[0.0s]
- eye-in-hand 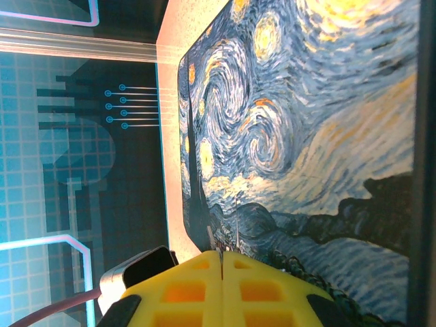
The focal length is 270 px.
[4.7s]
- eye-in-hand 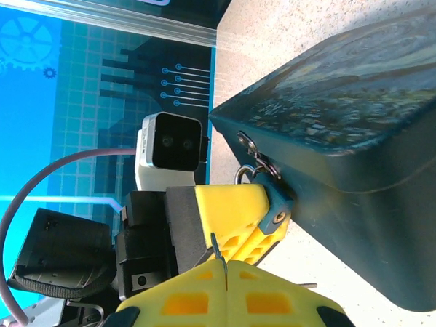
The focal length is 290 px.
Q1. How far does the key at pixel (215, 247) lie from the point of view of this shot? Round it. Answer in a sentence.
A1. Along the camera's viewing axis, the key at pixel (215, 247) is 14 centimetres out.

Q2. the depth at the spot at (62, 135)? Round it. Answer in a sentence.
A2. The camera is separated from the spot at (62, 135) by 74 centimetres.

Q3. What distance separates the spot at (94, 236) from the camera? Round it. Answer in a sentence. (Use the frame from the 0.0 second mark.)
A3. By my estimate, the spot at (94, 236) is 70 centimetres from the camera.

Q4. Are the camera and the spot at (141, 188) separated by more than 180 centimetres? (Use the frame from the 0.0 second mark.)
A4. no

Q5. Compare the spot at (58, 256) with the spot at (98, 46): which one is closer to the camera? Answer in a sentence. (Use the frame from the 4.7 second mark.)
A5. Of the spot at (58, 256) and the spot at (98, 46), nearest the camera position is the spot at (58, 256).

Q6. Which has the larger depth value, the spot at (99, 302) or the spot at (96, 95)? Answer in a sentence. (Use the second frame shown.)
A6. In terms of distance to the camera, between the spot at (99, 302) and the spot at (96, 95) the larger belongs to the spot at (96, 95).

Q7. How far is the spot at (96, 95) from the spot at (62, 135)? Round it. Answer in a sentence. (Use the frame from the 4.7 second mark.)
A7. The segment joining the spot at (96, 95) and the spot at (62, 135) has a length of 14 centimetres.

